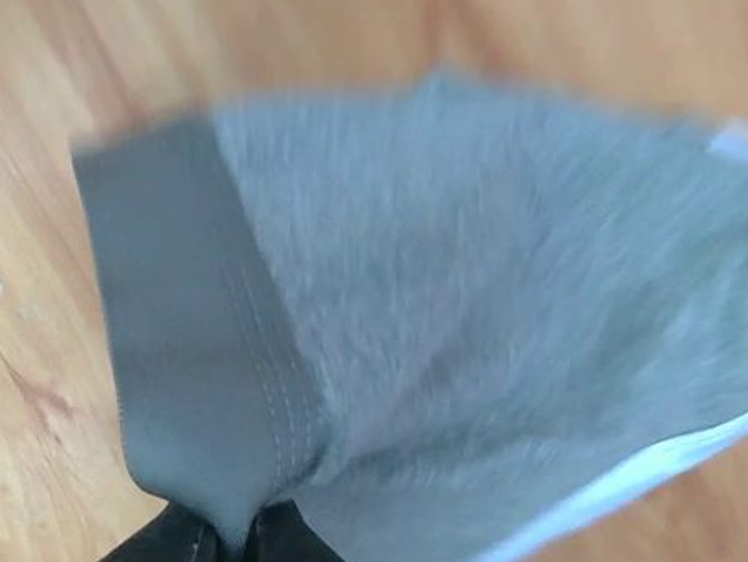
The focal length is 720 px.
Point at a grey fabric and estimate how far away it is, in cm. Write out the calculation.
Position in the image: (538, 281)
Endpoints: (465, 81), (541, 511)
Span in the image = sqrt((541 - 465)^2 + (511 - 81)^2) = 437 px
Actual span: about 13.6 cm
Depth = focal length * actual span / span in the image = 720 * 13.6 / 437 = 22.4 cm
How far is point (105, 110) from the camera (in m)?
0.197
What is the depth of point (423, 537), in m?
0.229
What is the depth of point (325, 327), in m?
0.216
